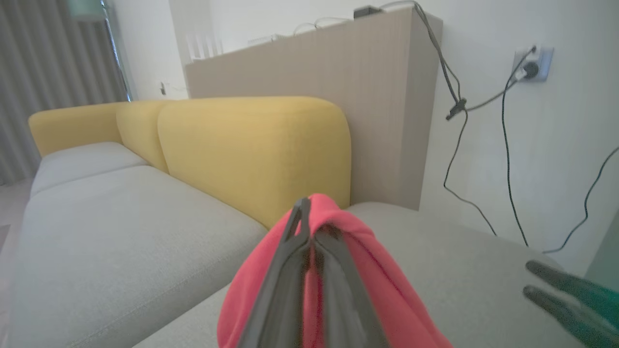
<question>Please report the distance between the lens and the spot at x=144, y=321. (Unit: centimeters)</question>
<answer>The spot at x=144, y=321 has a depth from the camera of 44 centimeters.</answer>
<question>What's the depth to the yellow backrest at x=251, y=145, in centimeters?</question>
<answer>The yellow backrest at x=251, y=145 is at a depth of 68 centimeters.</answer>
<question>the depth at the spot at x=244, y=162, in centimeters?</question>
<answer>The depth of the spot at x=244, y=162 is 72 centimeters.</answer>
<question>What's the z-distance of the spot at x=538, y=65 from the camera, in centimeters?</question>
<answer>Relative to the camera, the spot at x=538, y=65 sits at a depth of 55 centimeters.</answer>
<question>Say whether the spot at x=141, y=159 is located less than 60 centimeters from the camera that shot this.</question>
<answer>no</answer>
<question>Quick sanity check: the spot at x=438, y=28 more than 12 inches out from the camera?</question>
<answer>yes</answer>
